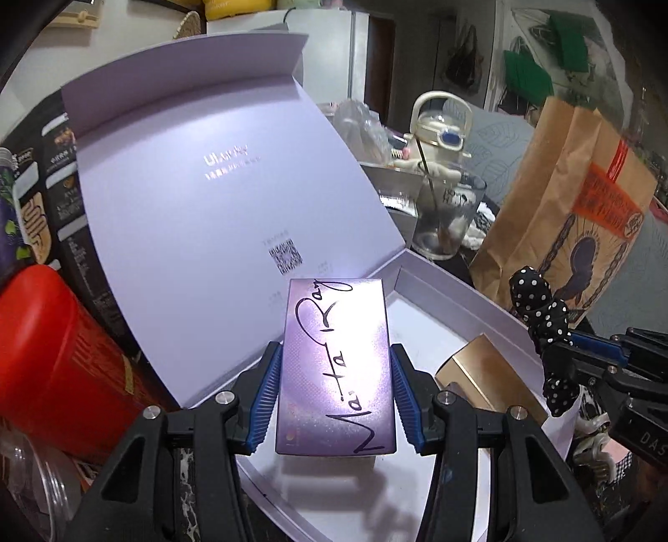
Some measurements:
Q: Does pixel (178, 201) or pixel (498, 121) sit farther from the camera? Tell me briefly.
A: Pixel (498, 121).
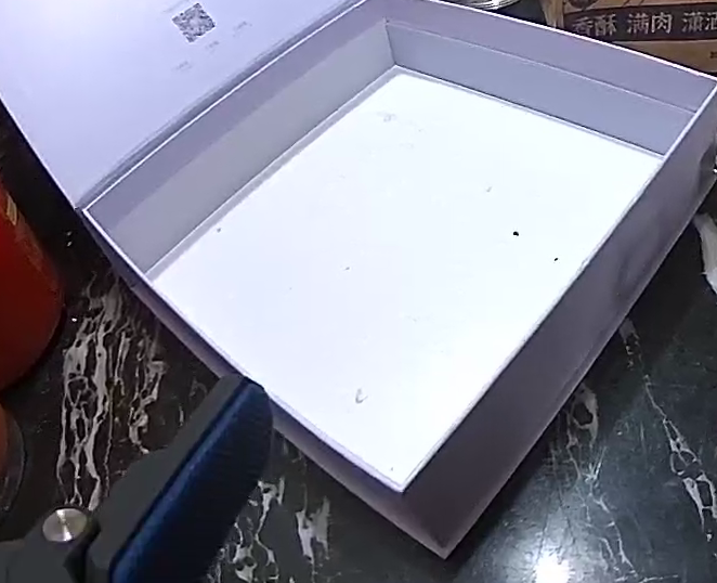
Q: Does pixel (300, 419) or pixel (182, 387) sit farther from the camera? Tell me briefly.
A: Pixel (182, 387).
